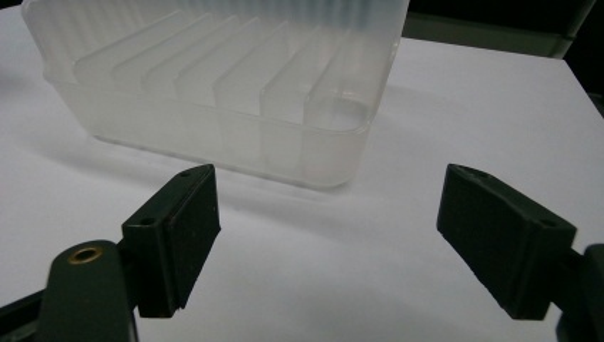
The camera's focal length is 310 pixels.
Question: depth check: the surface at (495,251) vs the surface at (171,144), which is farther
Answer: The surface at (171,144).

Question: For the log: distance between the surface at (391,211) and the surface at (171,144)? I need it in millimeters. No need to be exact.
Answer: 151 mm.

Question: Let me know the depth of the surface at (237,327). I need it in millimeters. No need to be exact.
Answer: 140 mm.

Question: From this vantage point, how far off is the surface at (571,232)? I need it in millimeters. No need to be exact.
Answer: 65 mm.

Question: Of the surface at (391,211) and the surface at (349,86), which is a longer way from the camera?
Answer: The surface at (349,86).

